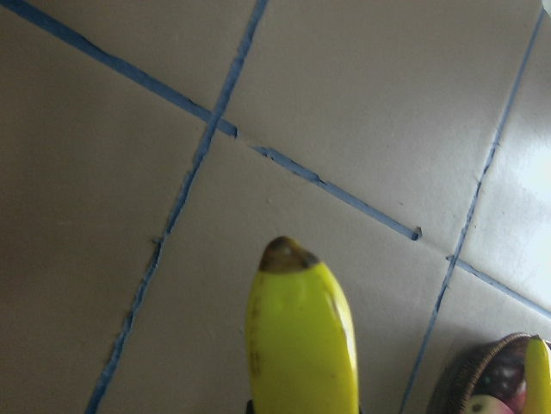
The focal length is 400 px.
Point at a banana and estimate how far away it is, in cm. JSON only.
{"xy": [299, 329], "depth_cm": 12.8}
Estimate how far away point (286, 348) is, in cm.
13.0
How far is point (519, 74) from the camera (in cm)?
58.0
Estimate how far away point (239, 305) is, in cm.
38.3
